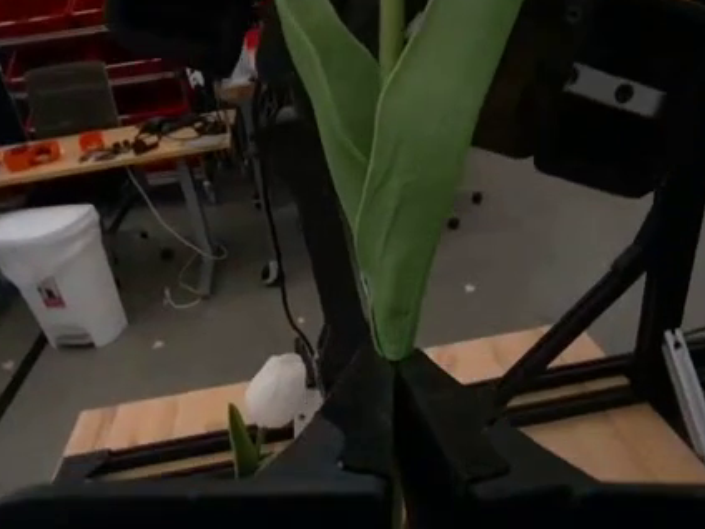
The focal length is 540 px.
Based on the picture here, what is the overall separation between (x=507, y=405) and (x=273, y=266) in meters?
2.366

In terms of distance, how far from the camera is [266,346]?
2.324 m

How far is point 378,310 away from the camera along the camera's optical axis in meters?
0.103

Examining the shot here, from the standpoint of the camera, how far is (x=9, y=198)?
8.717 ft

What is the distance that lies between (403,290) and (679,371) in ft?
2.072

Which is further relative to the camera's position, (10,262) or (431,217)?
(10,262)

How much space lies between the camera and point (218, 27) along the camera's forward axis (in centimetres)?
17.5

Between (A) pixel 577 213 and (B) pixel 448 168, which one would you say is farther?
(A) pixel 577 213

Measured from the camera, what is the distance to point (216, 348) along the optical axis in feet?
7.721

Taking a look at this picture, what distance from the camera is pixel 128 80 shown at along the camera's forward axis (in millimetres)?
3447

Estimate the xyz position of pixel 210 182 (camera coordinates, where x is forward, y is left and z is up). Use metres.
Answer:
(4.158, 1.094, 0.630)

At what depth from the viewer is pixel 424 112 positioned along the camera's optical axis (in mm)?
100

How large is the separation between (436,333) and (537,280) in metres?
0.622

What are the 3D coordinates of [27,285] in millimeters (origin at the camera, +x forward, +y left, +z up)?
(2279, 1389, -89)

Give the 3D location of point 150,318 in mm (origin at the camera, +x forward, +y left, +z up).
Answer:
(2624, 991, -266)

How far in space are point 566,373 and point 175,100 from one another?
3389mm

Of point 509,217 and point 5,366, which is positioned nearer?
point 5,366

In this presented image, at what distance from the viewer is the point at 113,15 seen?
0.165 m

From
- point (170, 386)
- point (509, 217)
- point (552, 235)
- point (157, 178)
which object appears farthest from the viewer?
point (157, 178)

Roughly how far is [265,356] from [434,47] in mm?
2233

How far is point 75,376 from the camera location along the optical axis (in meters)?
2.287

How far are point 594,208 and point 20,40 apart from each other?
3616 millimetres

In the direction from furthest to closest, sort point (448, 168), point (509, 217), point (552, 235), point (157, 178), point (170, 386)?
point (157, 178)
point (509, 217)
point (552, 235)
point (170, 386)
point (448, 168)
